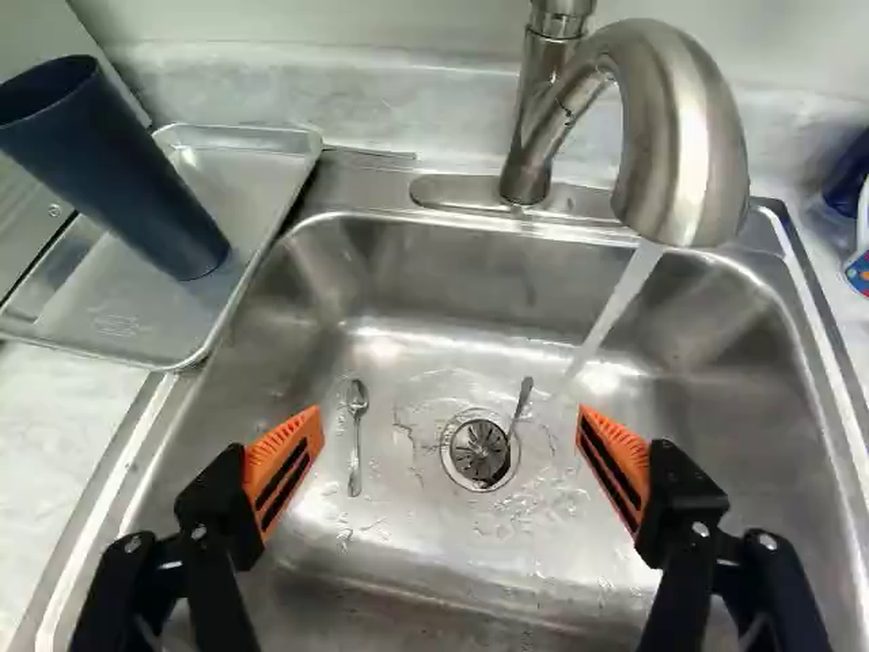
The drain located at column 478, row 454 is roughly 10.8 cm across.
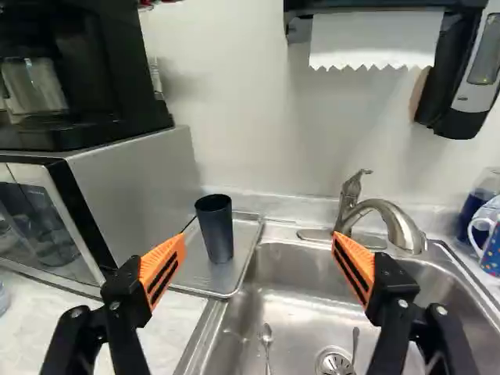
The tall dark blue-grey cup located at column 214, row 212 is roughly 7.1 cm across.
